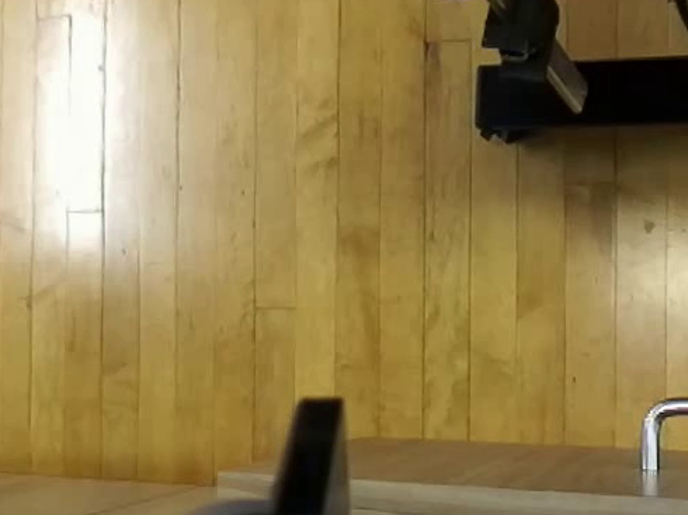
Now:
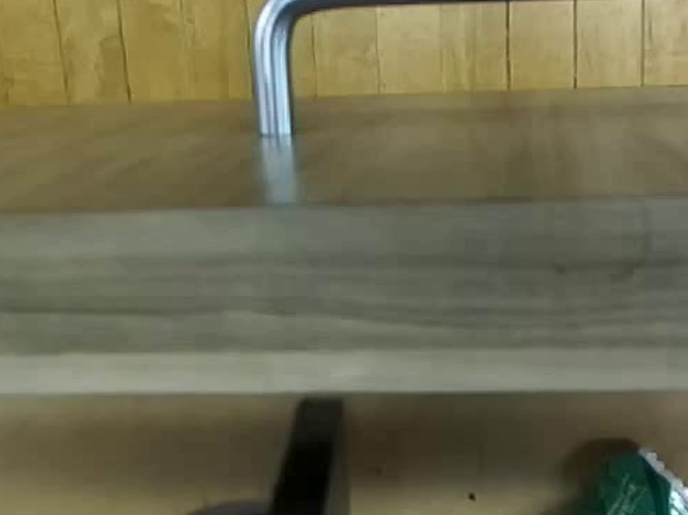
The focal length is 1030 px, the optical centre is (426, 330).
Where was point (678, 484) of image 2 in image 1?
out of view
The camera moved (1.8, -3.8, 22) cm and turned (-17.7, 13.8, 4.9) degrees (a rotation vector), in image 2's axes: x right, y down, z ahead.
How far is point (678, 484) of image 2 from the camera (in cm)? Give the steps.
Same point in image 1: out of view, so can't triangulate
Estimated depth ≈ 24.5 cm
